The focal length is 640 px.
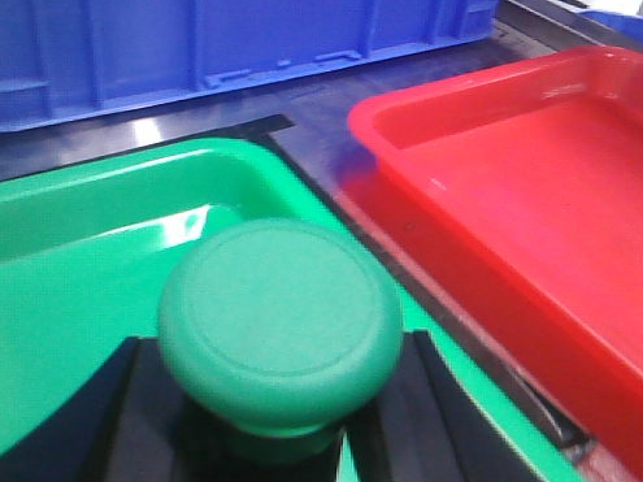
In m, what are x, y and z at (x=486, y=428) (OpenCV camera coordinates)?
(0.023, 0.026, 0.092)

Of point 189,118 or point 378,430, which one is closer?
point 378,430

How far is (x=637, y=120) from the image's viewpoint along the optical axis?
464 millimetres

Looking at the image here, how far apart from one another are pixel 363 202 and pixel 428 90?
3.65 inches

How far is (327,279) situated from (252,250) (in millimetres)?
13

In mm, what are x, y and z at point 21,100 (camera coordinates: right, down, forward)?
(-173, -81, 358)

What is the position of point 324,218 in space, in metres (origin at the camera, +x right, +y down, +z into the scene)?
(0.001, -0.010, 0.296)

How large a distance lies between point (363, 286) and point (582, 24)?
1.750 feet

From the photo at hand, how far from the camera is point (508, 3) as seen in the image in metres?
0.580

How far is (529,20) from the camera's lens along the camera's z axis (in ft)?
1.846

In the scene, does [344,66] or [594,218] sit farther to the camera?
[344,66]

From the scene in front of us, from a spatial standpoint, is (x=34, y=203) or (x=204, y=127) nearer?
(x=34, y=203)

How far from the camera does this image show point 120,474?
0.274 ft

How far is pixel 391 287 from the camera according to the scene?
9.8 cm

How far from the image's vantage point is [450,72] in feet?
1.623

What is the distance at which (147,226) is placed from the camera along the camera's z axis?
0.321 metres

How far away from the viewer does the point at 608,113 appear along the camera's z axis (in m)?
0.467

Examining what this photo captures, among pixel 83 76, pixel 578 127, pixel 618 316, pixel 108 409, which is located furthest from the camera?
pixel 578 127

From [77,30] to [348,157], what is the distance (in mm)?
174

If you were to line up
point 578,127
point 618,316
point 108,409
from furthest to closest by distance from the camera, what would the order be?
point 578,127 > point 618,316 > point 108,409

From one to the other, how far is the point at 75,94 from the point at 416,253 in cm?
22.1

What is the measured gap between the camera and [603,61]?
0.470m

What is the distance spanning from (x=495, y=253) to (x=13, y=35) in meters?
0.273
